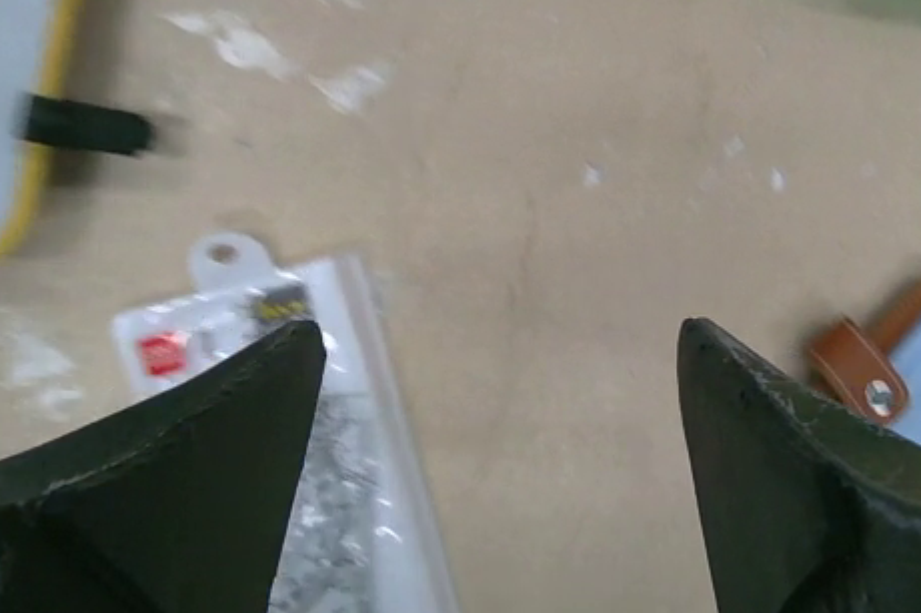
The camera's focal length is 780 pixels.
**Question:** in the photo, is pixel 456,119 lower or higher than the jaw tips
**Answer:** higher

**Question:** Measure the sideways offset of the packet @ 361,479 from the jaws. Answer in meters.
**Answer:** 0.053m to the left

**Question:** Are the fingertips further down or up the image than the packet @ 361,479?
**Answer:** up

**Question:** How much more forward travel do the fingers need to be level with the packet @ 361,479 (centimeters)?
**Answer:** 2.9cm

